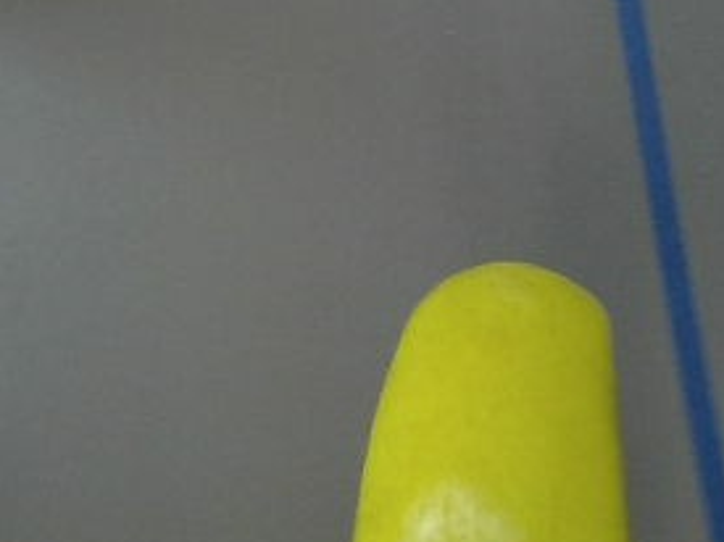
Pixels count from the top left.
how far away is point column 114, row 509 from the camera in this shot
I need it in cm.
51.8 centimetres.
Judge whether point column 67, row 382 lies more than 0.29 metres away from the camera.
Yes.
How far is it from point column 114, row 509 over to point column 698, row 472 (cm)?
24.6 centimetres.
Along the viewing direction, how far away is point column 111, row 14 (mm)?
595 millimetres.
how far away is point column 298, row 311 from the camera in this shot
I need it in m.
0.497 metres.
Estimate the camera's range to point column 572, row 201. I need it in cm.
44.8 centimetres.
